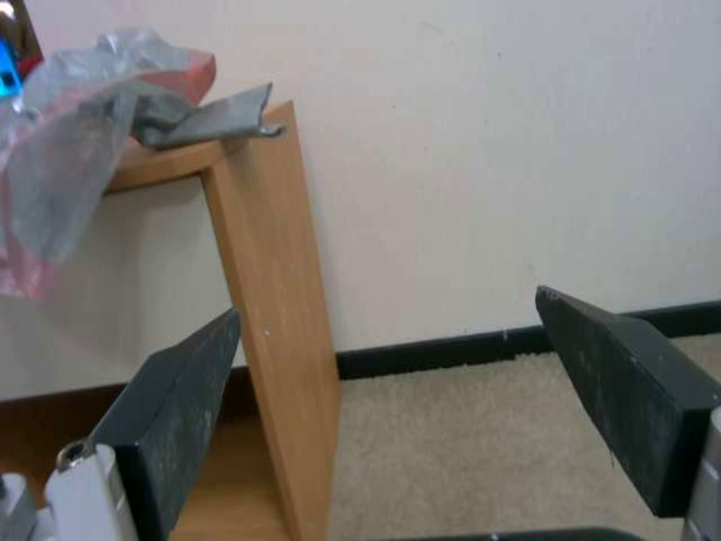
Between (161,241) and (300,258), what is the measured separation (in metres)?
0.24

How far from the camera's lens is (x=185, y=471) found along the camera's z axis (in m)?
0.09

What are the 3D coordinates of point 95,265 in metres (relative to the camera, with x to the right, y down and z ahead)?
(-0.265, -0.005, 0.362)

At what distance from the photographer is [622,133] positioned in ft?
2.18

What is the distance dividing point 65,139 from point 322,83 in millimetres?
446

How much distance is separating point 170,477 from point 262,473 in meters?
0.53

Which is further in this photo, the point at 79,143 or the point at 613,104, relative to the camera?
the point at 613,104

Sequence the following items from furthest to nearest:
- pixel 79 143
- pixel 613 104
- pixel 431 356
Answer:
1. pixel 431 356
2. pixel 613 104
3. pixel 79 143

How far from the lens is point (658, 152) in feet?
2.21

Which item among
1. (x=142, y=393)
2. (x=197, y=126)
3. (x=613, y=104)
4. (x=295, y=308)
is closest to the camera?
(x=142, y=393)

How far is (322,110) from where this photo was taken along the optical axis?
2.151ft

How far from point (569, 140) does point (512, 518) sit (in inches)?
19.89

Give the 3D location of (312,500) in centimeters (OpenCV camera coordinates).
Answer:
(-6.6, 24.1, 50.9)

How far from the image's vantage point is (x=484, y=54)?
62.4cm

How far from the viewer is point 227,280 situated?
35.5 centimetres

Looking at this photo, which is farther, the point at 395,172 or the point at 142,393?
the point at 395,172

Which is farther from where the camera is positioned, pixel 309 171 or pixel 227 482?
pixel 309 171

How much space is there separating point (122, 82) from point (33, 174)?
0.265ft

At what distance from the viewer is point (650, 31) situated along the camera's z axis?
0.61 meters

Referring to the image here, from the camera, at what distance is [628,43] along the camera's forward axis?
0.61 meters

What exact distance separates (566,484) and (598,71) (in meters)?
0.53

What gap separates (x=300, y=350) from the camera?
0.52 metres

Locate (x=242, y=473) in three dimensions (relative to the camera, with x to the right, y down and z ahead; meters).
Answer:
(-0.182, 0.236, 0.565)
